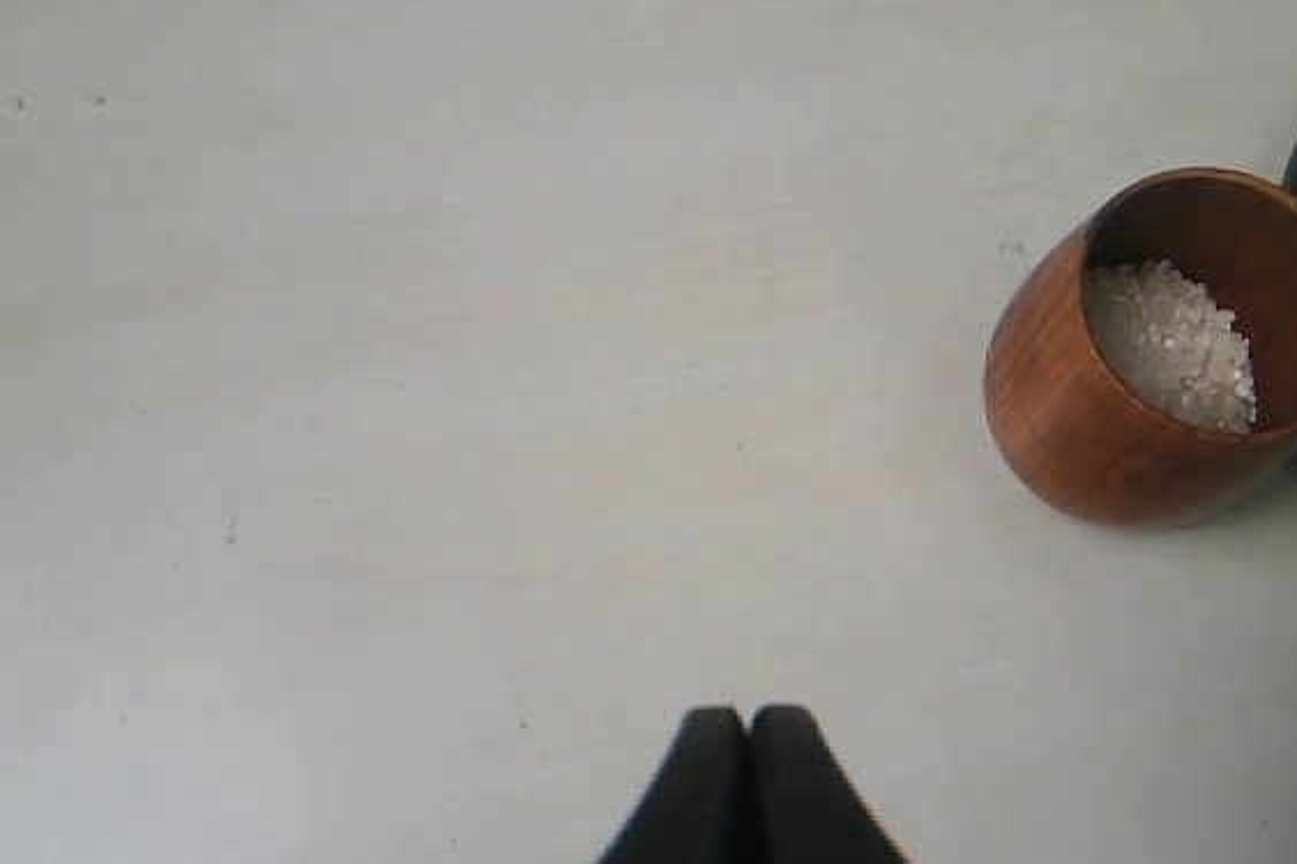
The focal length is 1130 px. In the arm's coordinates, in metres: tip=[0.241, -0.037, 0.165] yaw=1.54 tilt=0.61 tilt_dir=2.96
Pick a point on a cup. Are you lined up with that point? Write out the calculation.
Cup: pixel (1113, 461)
Where the gripper would land, going straight down: (669, 786)
Error right in the picture ~ 0.097 m
Error up in the picture ~ 0.071 m
Picture right, in the arm's axes = (cos(yaw), sin(yaw)) = (cos(1.54), sin(1.54)) = (0.031, 1.000)
Picture up, in the arm's axes = (-sin(yaw), cos(yaw)) = (-1.000, 0.031)
Move = error right * picture right + error up * picture up = 0.097 * (0.031, 1.000) + 0.071 * (-1.000, 0.031) = (-0.068, 0.099) m
New position = tip + move = (0.241, -0.037) + (-0.068, 0.099) = (0.173, 0.062) m
Distance to move = sqrt((-0.068)**2 + 0.099**2) = 0.120 m
Lined up (within 0.02 m)? 0.120 >= 0.02, so no
